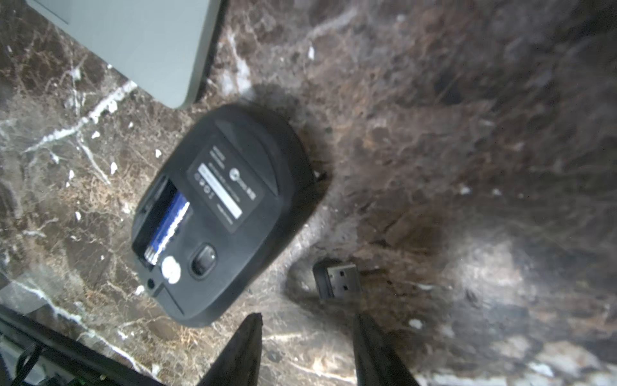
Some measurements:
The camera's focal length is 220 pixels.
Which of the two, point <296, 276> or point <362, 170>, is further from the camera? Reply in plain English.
Point <296, 276> is more distant.
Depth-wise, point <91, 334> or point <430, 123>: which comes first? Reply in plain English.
Point <430, 123> is the nearer one.
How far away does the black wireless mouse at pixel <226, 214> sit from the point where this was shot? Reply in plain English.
About 0.080 m.
